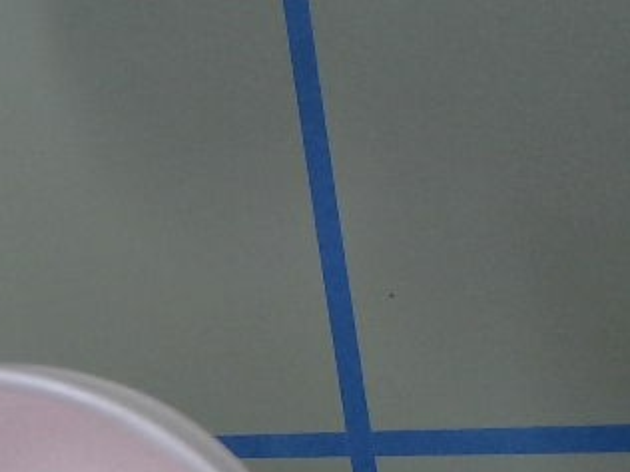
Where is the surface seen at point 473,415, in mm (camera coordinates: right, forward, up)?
(58, 345, -66)

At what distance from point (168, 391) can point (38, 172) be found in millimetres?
109

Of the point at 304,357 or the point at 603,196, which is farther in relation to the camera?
the point at 304,357

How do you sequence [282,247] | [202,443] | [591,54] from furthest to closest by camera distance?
1. [282,247]
2. [591,54]
3. [202,443]

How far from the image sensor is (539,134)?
32.3cm

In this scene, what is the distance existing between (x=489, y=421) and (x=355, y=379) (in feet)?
0.169

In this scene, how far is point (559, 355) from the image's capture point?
332 mm

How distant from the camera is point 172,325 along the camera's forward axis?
0.379 m

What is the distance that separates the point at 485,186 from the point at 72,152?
0.171 metres

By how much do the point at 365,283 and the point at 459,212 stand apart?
0.147 ft

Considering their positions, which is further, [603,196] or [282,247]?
[282,247]

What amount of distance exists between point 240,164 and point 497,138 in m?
0.099

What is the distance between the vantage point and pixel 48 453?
7.49 inches

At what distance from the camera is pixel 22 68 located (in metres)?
0.384

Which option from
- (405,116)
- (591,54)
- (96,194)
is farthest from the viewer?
(96,194)

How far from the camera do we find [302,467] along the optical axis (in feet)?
1.212

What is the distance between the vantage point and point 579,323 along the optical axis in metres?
0.328

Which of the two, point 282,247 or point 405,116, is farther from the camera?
point 282,247

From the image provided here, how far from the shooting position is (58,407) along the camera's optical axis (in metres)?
0.184

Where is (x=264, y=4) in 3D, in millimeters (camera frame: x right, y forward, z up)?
(-19, 346, 88)

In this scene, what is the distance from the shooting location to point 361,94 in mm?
340

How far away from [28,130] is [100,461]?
232 mm

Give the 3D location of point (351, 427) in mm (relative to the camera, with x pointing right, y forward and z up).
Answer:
(14, 360, -74)
